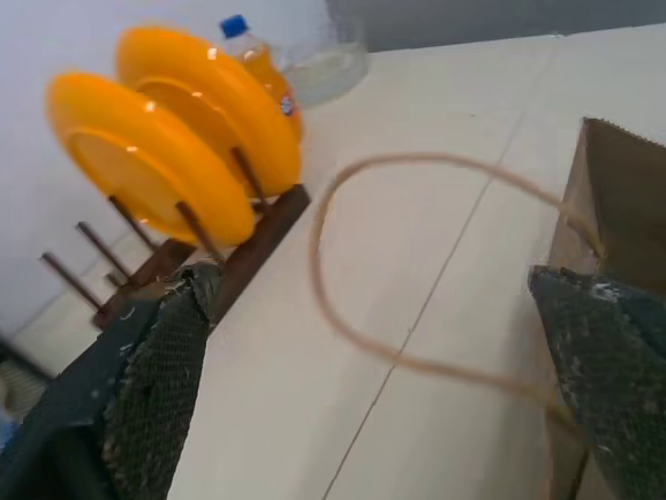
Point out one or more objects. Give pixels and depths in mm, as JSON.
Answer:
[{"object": "plates", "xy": [181, 136], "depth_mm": 307}, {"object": "dark wooden rack", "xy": [250, 254], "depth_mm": 425}]

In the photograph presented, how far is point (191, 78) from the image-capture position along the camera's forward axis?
0.344 metres

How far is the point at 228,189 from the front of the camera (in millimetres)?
337

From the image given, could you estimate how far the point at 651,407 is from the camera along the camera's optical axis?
0.065 m

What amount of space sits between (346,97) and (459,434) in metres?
0.507

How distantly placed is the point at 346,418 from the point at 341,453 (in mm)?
22

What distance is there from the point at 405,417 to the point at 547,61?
460 millimetres

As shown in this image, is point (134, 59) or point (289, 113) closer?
point (134, 59)

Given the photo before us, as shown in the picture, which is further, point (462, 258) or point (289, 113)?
point (289, 113)

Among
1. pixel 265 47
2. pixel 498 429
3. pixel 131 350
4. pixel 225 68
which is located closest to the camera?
pixel 131 350

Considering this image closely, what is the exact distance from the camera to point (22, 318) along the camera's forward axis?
0.498 metres

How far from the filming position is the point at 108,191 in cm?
42.9

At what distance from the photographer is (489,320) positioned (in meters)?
0.308

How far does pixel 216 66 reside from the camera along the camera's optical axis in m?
0.335

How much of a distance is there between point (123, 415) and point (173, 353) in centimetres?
1.7

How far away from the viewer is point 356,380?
30.9 centimetres

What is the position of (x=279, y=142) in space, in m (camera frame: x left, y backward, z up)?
(0.044, -0.379, 0.089)

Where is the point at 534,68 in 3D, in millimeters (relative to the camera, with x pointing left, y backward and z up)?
(-236, -531, 214)
